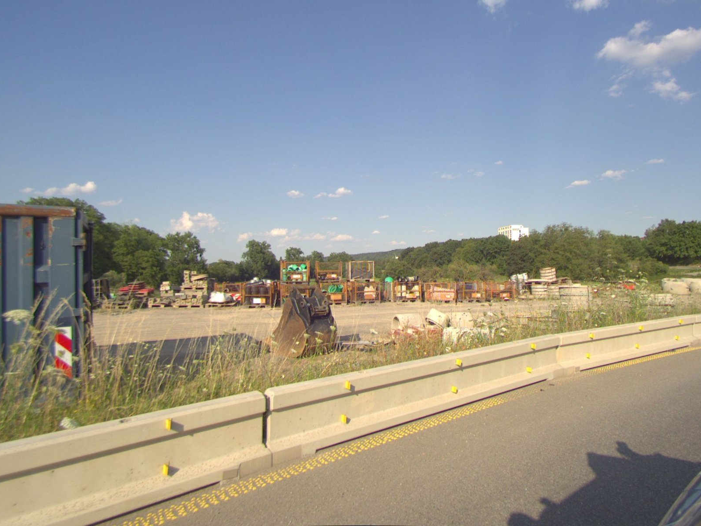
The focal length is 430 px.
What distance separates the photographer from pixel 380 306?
18.2 metres

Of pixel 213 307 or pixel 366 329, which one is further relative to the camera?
pixel 213 307

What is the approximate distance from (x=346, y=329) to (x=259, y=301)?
27.8ft

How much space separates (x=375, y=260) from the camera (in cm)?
2124

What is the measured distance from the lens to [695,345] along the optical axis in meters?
7.24

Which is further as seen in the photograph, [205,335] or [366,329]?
[366,329]

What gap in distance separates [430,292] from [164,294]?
12.5 meters

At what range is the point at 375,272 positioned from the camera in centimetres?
2122

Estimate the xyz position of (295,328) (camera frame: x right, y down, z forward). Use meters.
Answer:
(-0.99, 1.14, 7.95)

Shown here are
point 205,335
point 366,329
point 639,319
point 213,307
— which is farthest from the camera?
point 213,307

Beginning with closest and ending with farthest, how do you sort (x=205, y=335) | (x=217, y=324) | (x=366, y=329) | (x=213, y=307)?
(x=205, y=335)
(x=366, y=329)
(x=217, y=324)
(x=213, y=307)

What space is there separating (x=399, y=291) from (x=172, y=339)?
12.2 metres

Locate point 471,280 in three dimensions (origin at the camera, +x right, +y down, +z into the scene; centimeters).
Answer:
(651, 89, 2323)

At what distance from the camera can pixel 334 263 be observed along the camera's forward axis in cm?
2074

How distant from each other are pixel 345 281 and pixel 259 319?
728cm

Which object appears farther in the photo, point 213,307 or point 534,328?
point 213,307

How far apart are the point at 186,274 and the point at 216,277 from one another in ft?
4.72

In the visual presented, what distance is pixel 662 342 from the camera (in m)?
6.83

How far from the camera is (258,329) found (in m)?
11.3

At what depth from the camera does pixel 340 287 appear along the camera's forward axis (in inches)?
791

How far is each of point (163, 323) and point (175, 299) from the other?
645 centimetres

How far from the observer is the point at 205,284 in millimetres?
20364

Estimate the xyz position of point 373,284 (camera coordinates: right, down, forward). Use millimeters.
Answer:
(1112, 996, 21009)
